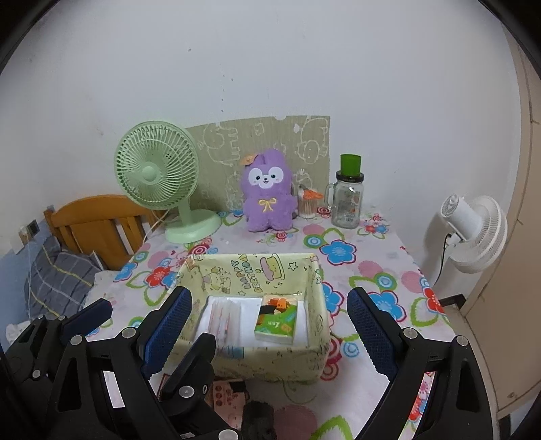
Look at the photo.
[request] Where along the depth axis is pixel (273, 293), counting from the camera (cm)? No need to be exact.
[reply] Approximately 33 cm.
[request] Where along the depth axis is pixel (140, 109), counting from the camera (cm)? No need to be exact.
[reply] Approximately 49 cm.
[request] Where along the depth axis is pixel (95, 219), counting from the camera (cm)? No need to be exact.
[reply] Approximately 68 cm.
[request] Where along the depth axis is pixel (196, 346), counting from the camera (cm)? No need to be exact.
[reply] Approximately 9 cm.
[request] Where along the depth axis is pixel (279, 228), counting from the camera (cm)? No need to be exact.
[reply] Approximately 53 cm.
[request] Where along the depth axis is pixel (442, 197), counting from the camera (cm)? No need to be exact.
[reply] Approximately 59 cm.
